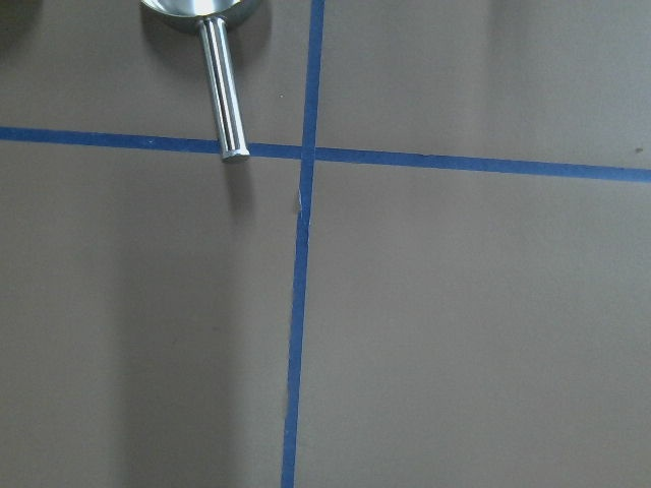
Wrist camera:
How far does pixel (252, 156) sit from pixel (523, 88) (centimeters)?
22 centimeters
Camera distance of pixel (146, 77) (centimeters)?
35 centimeters
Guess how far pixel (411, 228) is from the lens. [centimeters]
36 centimeters
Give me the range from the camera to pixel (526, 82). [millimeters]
364 millimeters
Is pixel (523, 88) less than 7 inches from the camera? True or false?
false
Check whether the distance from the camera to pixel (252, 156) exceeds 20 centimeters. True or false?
true
